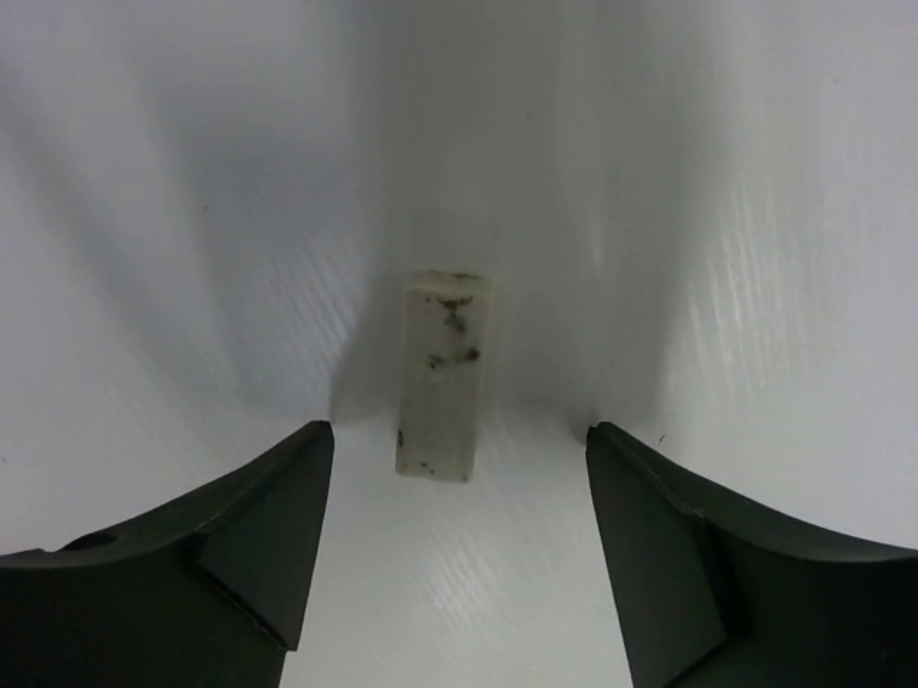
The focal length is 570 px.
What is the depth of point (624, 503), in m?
0.116
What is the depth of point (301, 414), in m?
0.157
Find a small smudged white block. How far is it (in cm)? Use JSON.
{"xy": [448, 304], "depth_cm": 12.9}
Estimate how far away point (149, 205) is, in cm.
13.5
